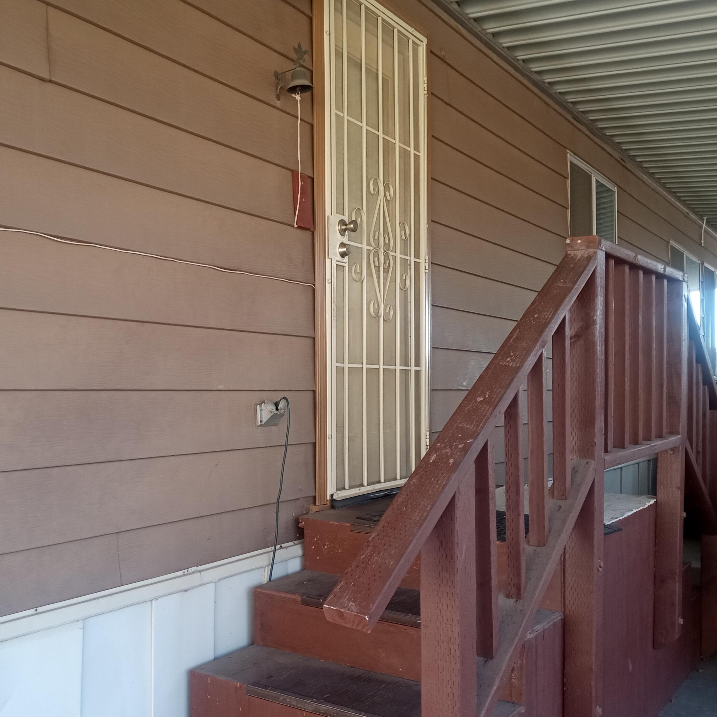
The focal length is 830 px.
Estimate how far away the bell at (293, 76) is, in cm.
294.2
